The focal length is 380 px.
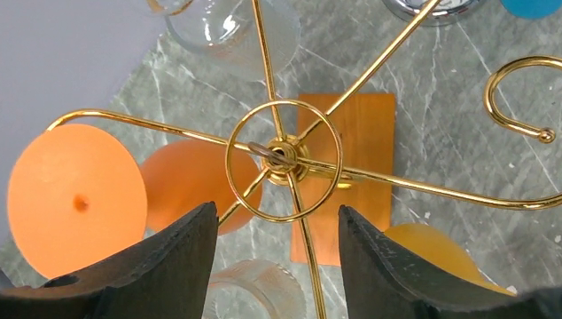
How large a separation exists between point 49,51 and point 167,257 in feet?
1.581

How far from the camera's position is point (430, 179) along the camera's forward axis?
45.9 centimetres

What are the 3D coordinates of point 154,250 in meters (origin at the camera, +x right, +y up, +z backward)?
(-0.032, -0.023, -0.096)

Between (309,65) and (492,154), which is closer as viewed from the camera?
(492,154)

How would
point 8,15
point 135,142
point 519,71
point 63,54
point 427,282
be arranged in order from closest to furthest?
point 427,282, point 8,15, point 519,71, point 63,54, point 135,142

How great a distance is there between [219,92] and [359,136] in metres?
0.208

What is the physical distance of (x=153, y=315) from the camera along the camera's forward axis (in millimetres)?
83

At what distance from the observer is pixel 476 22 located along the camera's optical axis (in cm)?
45.8

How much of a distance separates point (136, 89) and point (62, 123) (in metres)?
0.416

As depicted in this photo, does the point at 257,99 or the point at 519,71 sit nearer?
the point at 519,71

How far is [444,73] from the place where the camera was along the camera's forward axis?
1.522ft

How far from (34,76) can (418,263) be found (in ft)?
1.741

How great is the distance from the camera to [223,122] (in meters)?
0.538

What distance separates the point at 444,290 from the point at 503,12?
49.2 centimetres

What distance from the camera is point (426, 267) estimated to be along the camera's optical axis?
8.4cm

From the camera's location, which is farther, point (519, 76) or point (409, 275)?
point (519, 76)

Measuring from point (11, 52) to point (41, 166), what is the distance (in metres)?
0.343

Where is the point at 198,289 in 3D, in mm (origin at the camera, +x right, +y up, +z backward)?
(-26, -41, -120)

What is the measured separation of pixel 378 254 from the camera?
0.303 feet

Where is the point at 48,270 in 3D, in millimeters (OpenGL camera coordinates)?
(-110, -52, -181)

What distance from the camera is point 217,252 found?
52.7 centimetres

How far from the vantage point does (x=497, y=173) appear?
44.0cm

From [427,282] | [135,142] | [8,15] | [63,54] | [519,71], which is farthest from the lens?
[135,142]
